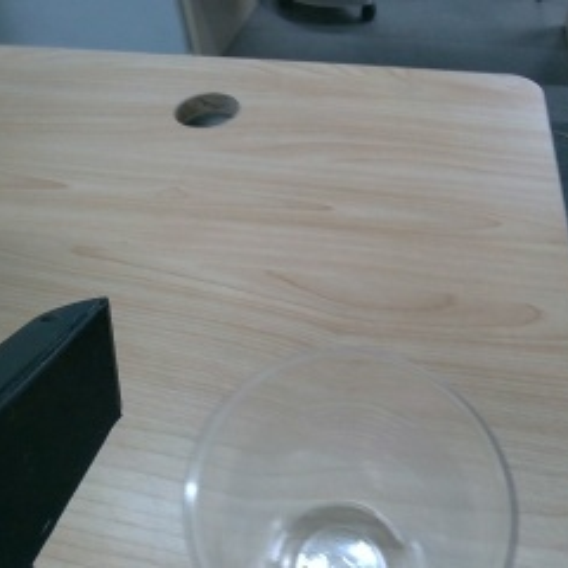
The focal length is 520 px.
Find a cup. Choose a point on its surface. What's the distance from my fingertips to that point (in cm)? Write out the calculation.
Where the fingertips would meet: at (347, 313), depth ≈ 11.2 cm
Cup: at (351, 472), depth ≈ 20.9 cm
Forward = object depth - fingertip depth = 20.9 - 11.2 = 9.7 cm
Right of the fingertips ≈ 0.9 cm
Down from the fingertips ≈ 7.0 cm
Distance = √(forward² + right² + down²) = √(9.7² + 0.9² + 7.0²) = 12.0 cm
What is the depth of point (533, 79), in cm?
159.2
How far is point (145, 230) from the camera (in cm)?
30.8
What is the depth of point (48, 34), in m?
1.659
